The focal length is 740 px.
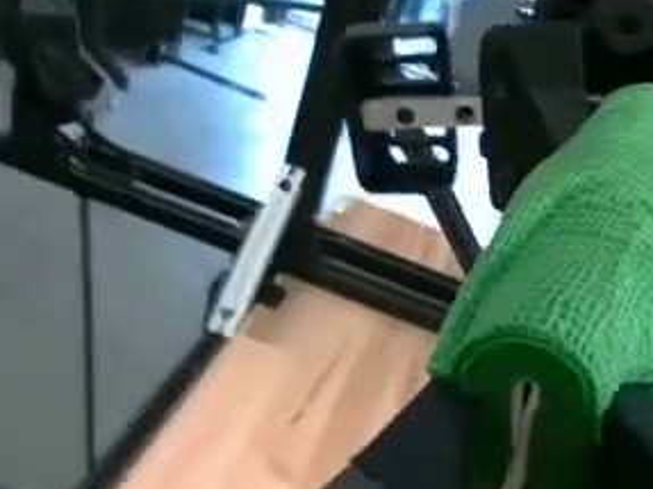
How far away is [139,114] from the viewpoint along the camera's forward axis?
2484 millimetres

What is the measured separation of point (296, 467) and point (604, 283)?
439 millimetres

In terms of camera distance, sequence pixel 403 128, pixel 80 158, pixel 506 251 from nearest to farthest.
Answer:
pixel 506 251 < pixel 403 128 < pixel 80 158

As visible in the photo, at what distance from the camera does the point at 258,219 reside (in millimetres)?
634

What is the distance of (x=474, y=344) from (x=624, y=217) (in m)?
0.036

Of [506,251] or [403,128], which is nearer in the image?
[506,251]

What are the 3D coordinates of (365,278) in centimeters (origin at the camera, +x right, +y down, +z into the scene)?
(3.8, 3.2, 69.0)

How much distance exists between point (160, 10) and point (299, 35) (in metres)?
0.846

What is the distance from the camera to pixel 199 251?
0.695 m

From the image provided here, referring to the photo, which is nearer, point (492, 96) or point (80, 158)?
point (492, 96)

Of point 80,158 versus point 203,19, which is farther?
point 203,19

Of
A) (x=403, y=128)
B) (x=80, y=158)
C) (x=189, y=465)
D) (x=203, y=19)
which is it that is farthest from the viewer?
(x=203, y=19)

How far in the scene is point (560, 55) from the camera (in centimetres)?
19.2

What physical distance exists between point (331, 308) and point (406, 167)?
42.7cm

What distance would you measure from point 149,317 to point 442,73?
0.423m

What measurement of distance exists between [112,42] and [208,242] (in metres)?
2.230

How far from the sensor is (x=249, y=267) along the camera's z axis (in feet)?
2.038

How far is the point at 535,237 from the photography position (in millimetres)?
109

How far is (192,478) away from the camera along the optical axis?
0.485m

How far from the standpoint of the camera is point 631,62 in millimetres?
190

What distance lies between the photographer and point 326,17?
1.886 ft

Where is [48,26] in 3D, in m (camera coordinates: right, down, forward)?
(-0.219, -0.176, 0.656)

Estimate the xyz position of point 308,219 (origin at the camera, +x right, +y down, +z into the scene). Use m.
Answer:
(-0.013, -0.021, 0.658)
